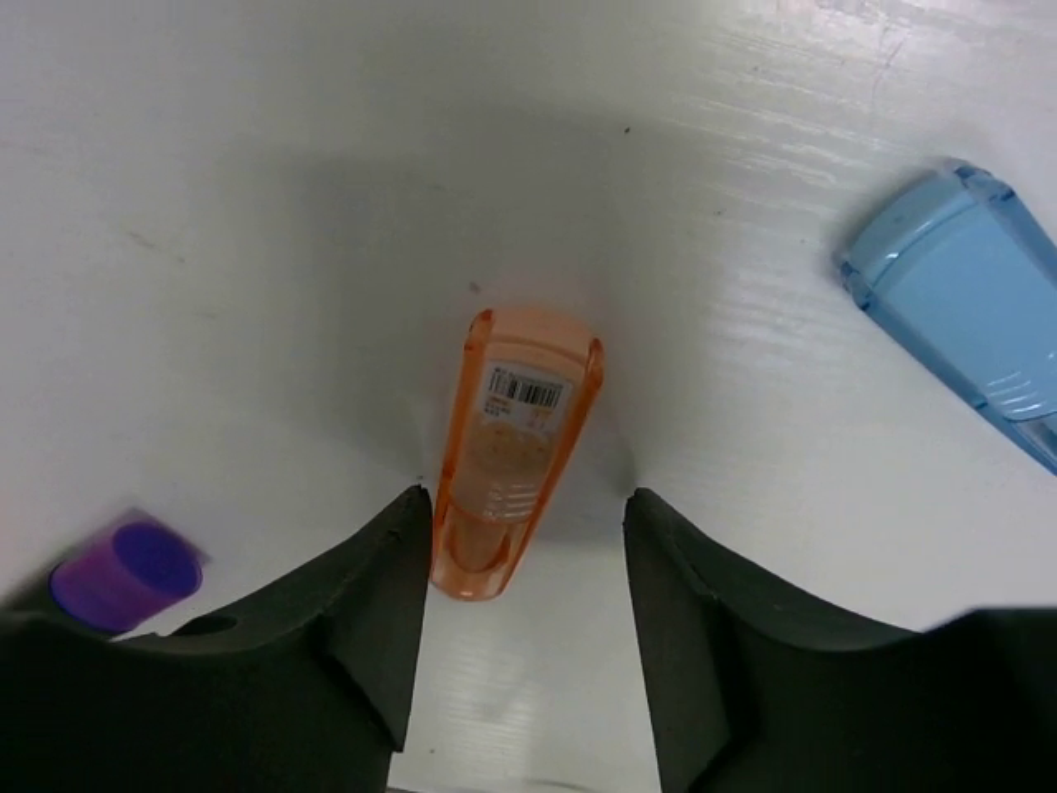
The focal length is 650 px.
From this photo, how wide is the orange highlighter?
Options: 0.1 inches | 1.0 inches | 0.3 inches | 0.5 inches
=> 1.0 inches
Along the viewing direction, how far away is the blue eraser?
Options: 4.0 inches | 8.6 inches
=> 4.0 inches
